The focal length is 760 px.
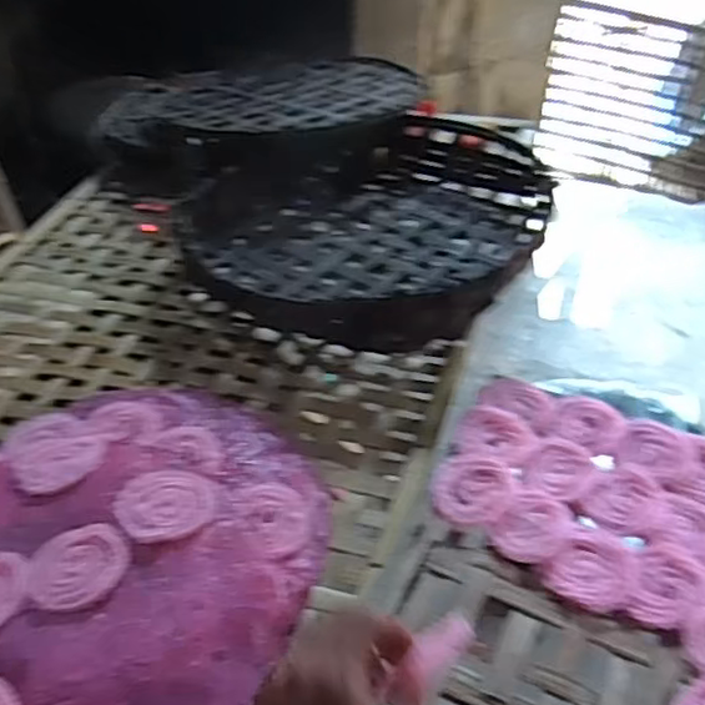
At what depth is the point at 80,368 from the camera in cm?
79.0

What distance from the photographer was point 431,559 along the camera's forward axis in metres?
0.61

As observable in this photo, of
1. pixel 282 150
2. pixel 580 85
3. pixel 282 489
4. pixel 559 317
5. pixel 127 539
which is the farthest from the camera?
pixel 580 85

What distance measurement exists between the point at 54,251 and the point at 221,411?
0.39 meters

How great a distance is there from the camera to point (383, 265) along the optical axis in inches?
35.81

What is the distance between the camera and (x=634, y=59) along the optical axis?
239.1 cm

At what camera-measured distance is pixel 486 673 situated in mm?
539

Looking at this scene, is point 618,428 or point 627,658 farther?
point 618,428

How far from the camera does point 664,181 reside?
8.417 ft

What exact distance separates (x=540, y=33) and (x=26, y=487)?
2.10m

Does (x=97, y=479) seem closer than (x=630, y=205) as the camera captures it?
Yes

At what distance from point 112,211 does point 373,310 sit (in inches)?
16.73

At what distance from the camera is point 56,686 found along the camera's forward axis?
50.8cm

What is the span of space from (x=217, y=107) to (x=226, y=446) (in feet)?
1.98

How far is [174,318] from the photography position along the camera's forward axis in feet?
2.79

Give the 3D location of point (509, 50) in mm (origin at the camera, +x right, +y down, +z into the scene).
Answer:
(442, -849, 2205)

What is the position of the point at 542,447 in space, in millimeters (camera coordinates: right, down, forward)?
(175, 89, 700)

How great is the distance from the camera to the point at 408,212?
40.06 inches

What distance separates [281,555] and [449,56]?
1802 mm

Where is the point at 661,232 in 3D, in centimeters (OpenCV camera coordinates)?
(99.6, -38.1, 249.4)

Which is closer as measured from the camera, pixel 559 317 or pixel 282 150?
pixel 282 150

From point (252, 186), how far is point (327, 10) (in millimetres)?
1607

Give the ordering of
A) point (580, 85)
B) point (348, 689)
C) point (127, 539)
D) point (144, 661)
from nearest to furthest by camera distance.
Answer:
point (348, 689) < point (144, 661) < point (127, 539) < point (580, 85)
